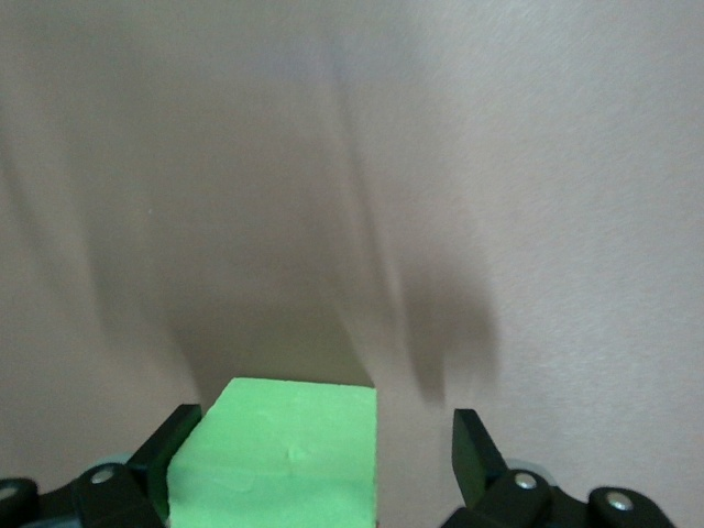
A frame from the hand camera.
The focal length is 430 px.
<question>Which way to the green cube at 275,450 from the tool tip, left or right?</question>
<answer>Left</answer>
